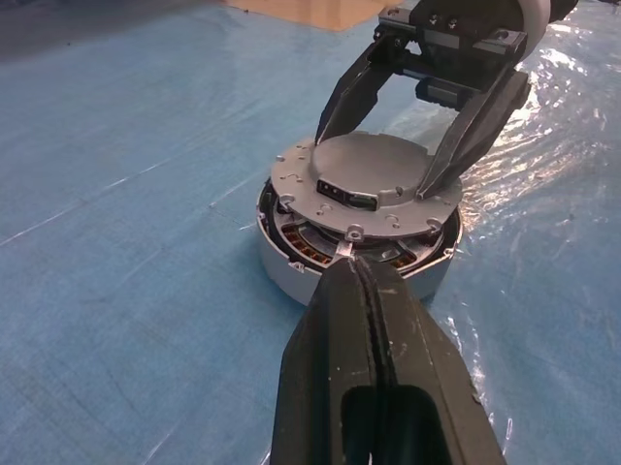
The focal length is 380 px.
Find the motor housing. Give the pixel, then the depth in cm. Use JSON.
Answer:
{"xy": [291, 271], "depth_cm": 16.0}

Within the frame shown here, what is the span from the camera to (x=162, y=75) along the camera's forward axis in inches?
14.52

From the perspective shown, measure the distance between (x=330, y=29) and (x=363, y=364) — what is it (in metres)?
0.531

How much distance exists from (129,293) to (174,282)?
2.1 centimetres

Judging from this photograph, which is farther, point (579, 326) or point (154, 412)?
point (579, 326)

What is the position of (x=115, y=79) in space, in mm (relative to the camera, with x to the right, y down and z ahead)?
(-187, -151, 357)

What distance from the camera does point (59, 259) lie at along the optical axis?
0.634 ft

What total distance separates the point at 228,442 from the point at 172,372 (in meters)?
0.037

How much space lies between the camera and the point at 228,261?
19.6 centimetres

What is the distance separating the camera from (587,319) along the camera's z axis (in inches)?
7.03

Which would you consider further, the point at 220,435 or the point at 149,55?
the point at 149,55

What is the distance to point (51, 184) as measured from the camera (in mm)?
238

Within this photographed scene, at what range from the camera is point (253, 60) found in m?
0.405

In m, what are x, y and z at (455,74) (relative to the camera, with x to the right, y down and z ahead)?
(0.071, -0.081, 0.186)

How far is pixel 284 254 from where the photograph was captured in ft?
0.524

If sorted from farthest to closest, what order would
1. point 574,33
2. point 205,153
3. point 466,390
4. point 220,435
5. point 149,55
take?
point 574,33
point 149,55
point 205,153
point 220,435
point 466,390

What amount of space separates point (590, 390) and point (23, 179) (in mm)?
328

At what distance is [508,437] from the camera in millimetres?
138
